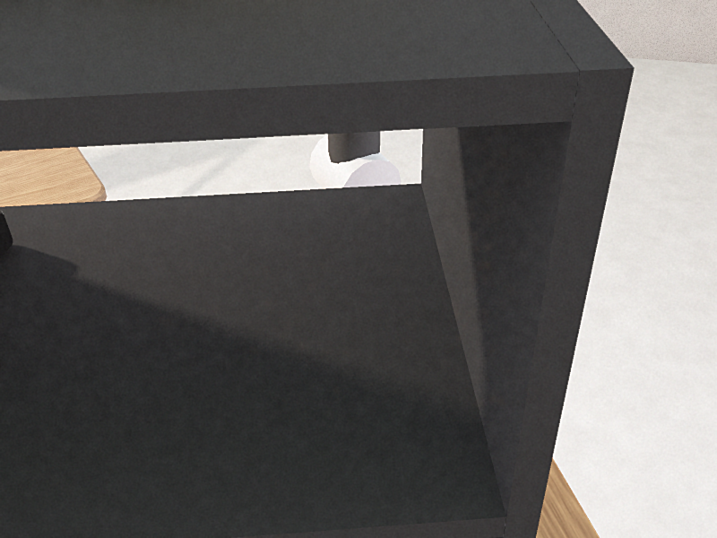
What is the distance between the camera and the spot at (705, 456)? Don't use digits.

One hundred fifty-eight centimetres

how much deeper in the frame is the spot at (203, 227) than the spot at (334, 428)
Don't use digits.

Fourteen centimetres

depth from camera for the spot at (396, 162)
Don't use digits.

Two hundred fifty-two centimetres

